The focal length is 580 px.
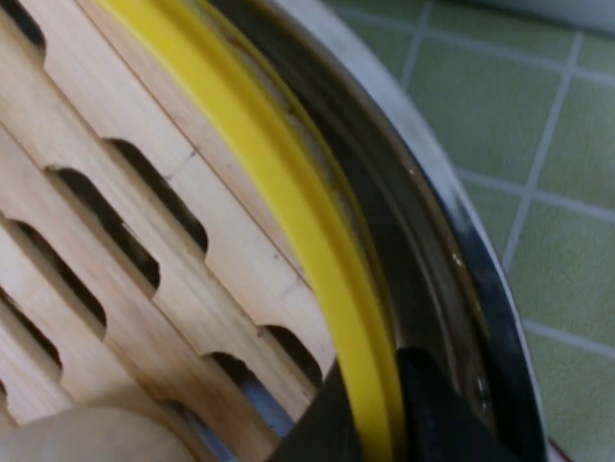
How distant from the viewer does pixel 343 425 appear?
8.5 cm

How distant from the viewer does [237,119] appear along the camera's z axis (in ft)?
0.234

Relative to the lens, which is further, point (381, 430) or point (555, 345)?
point (555, 345)

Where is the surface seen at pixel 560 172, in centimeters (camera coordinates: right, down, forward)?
(7.7, -1.8, 17.2)

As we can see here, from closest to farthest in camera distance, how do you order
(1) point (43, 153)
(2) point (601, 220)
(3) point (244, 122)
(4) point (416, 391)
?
1. (3) point (244, 122)
2. (4) point (416, 391)
3. (1) point (43, 153)
4. (2) point (601, 220)

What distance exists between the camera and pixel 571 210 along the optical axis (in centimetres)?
17.0

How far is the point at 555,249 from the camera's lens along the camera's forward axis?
0.171 metres

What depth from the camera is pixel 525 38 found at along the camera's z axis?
17.8 centimetres

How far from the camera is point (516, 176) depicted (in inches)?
6.89

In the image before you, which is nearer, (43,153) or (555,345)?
(43,153)

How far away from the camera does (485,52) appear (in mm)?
181

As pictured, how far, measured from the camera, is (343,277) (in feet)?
0.249

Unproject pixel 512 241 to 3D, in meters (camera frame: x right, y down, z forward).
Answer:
(0.063, 0.003, 0.174)

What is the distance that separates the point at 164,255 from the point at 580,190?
0.122 m

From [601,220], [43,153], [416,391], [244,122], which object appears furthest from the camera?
[601,220]

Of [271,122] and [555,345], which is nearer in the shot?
[271,122]

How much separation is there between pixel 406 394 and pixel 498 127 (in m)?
0.111

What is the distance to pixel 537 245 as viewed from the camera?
0.172 metres

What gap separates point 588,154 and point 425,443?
12.5 centimetres

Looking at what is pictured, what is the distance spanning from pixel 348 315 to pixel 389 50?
0.132m

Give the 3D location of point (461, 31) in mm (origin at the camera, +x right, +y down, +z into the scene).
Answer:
(49, -63, 183)
